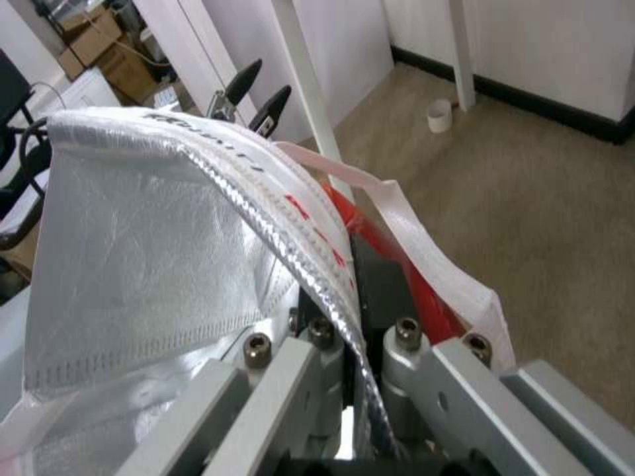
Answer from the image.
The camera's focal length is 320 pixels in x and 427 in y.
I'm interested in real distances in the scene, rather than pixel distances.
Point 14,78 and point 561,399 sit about 223.1 centimeters from each other.
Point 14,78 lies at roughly 155.2 centimeters from the camera.
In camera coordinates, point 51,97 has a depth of 256.9 centimeters.
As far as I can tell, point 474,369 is 7.5 centimeters from the camera.
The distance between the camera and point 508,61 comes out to 99.4 centimeters.
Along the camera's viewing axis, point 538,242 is 81.1 centimeters out.
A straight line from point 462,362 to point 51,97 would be 345.0 centimeters long.
